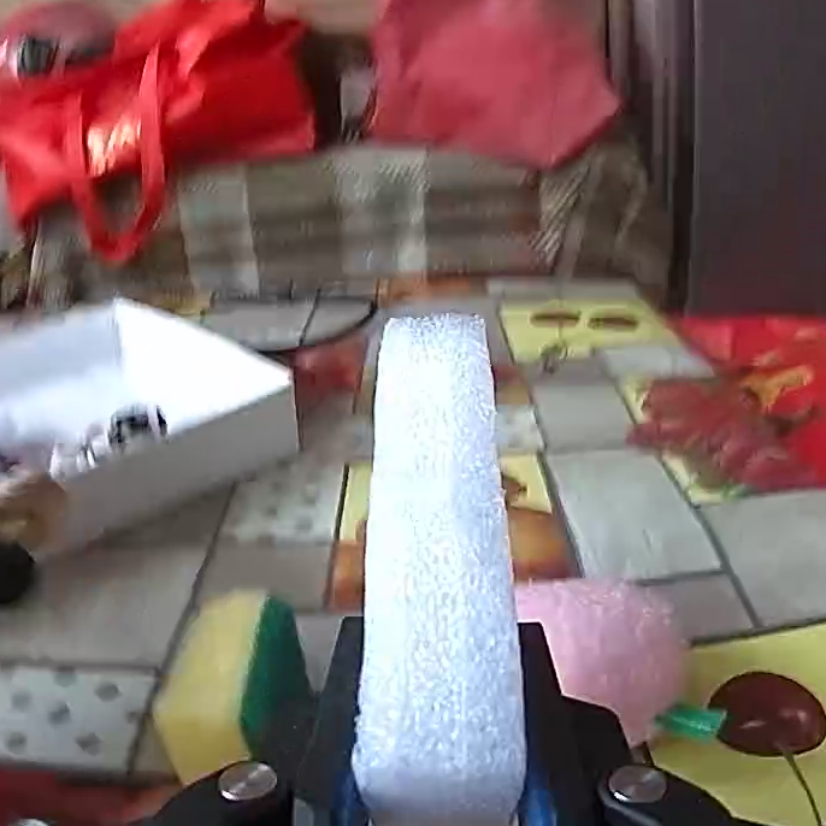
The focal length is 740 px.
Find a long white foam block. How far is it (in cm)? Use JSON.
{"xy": [440, 707], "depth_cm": 8.6}
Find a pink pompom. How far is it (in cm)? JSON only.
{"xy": [614, 636], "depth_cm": 19.8}
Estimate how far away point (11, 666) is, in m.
0.239
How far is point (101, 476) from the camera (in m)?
0.304
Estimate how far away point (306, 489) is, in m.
0.362
